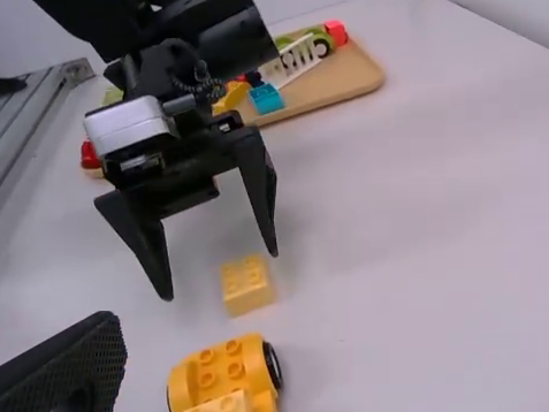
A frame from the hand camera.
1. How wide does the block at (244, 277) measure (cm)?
Close to 3.4 centimeters.
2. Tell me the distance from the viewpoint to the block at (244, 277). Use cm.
Its depth is about 31.8 centimeters.
